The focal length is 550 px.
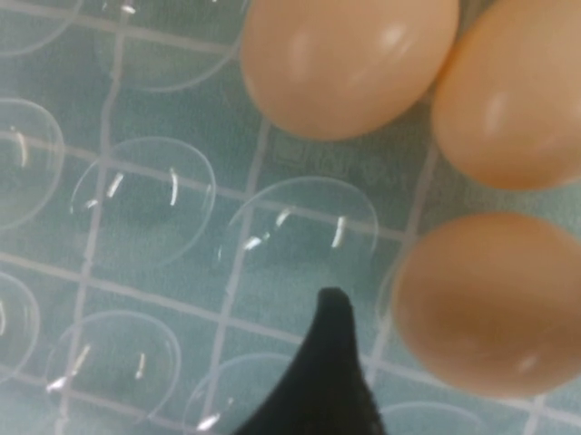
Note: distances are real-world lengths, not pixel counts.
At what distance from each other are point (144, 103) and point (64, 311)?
2.95 inches

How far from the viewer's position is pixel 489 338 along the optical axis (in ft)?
0.404

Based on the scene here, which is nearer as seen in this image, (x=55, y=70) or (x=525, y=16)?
(x=525, y=16)

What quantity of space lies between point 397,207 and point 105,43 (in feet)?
0.332

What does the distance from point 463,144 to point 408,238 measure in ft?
0.132

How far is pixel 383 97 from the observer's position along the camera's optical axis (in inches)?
4.84

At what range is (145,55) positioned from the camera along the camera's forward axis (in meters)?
0.167

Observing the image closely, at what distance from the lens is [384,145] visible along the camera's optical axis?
157 millimetres

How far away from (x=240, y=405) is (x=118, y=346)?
4.5cm

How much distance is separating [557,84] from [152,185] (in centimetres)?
11.5

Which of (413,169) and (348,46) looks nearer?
(348,46)

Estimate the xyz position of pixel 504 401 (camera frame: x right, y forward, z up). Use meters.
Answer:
(0.065, 0.162, -0.053)

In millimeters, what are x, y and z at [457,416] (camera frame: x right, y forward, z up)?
(52, 165, -58)

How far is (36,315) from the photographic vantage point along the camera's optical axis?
188mm

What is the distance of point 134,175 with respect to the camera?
0.568ft

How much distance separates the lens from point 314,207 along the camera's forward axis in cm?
16.4

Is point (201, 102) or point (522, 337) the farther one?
point (201, 102)

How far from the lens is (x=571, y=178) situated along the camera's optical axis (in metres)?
0.122

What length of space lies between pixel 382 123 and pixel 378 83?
0.013 metres

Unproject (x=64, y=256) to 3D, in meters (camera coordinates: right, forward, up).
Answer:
(-0.072, 0.182, -0.011)

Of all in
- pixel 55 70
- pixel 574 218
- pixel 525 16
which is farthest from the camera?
pixel 55 70

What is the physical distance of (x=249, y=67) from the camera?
0.133 meters

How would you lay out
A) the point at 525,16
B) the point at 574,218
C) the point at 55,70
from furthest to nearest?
the point at 55,70
the point at 574,218
the point at 525,16
